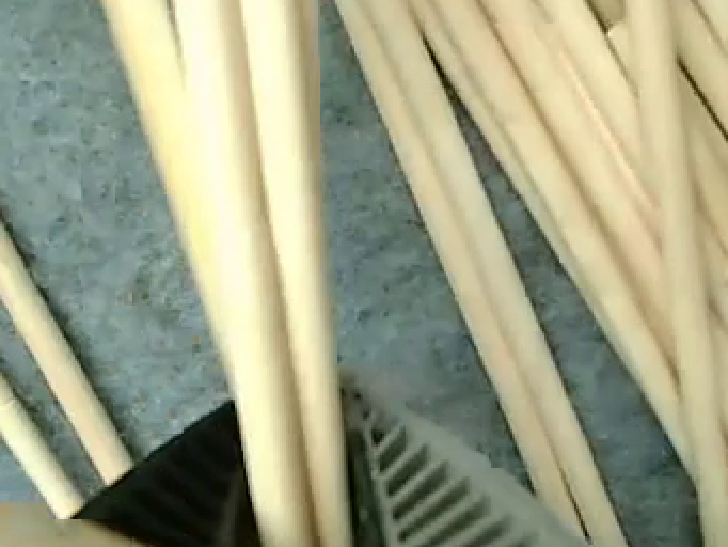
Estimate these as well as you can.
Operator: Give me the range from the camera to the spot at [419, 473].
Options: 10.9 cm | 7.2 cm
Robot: 10.9 cm
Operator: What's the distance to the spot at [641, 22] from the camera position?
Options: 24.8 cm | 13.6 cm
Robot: 13.6 cm
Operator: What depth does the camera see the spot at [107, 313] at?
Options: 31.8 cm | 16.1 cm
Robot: 16.1 cm
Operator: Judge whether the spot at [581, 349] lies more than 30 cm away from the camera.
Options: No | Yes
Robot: No
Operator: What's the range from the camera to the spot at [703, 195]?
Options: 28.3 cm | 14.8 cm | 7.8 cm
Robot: 14.8 cm
